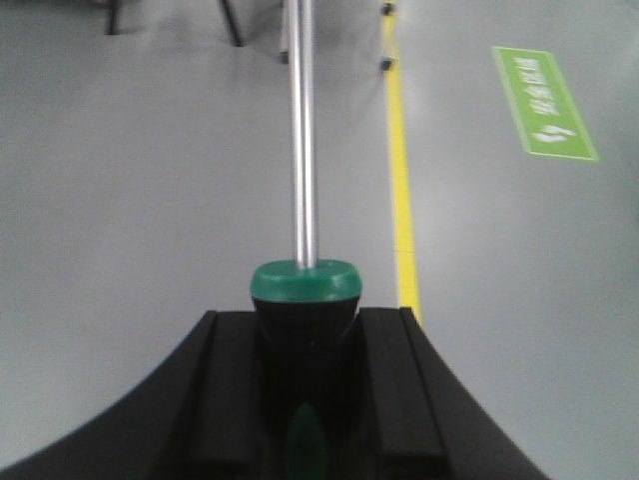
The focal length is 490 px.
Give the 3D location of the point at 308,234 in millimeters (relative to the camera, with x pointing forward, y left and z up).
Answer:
(268, 0, -9)

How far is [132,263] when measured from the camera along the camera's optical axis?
1.404m

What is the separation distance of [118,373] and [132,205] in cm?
53.9

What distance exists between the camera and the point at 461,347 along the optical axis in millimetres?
1305

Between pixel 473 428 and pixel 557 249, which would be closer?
pixel 473 428

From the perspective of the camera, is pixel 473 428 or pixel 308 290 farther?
pixel 308 290

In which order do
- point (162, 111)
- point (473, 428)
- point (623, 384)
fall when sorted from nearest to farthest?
point (473, 428) → point (623, 384) → point (162, 111)

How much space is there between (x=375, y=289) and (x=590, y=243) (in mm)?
727

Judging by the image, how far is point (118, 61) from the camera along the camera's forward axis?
2.012 meters

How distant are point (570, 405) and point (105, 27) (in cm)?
221.0

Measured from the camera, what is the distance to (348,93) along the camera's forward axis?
198.4 cm

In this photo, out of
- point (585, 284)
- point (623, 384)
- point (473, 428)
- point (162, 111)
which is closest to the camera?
point (473, 428)

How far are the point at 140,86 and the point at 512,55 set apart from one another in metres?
1.627

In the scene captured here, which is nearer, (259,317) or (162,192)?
(259,317)

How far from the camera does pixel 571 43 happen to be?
7.752ft

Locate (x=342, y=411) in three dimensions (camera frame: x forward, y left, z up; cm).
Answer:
(11.5, -0.8, -4.5)

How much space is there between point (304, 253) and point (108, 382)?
3.818 feet

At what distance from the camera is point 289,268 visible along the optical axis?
113 mm

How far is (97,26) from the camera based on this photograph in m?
2.169

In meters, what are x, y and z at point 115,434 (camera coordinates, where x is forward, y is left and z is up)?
(0.077, 0.030, -0.033)

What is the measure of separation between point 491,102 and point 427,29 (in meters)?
0.565

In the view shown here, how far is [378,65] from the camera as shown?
2124 millimetres

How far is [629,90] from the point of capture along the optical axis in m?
2.150
